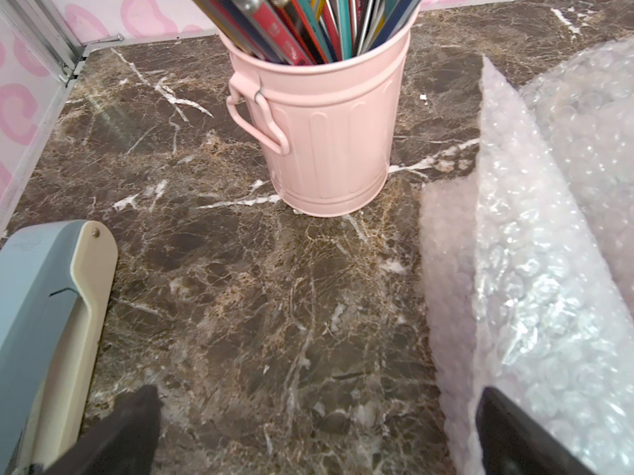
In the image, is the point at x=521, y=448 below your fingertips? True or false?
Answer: True.
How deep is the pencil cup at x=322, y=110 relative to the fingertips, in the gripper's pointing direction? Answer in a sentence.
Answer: Moving straight along its axis, the tool tip reaches the level of the pencil cup at x=322, y=110 after 9.3 cm.
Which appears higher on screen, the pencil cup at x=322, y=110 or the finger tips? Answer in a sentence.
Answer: In the photo, the pencil cup at x=322, y=110 appears higher than the finger tips.
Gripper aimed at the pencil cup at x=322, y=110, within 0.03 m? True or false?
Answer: False.
